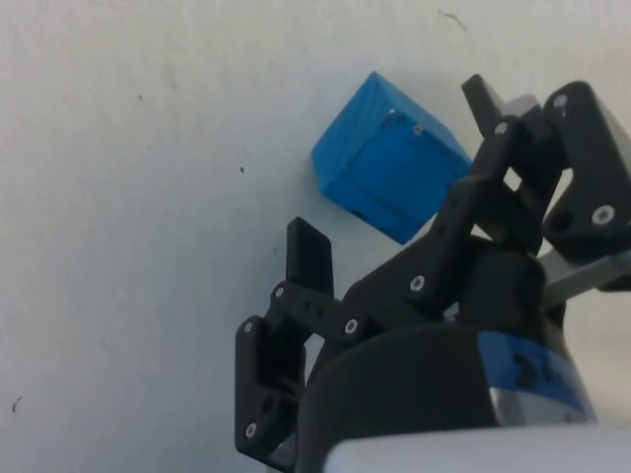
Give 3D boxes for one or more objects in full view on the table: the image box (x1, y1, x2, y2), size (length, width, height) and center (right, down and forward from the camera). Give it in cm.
blue cube: [313, 72, 470, 243]; [5.1, 4.9, 5.1]; [3.3, -3.9, 27.9] cm

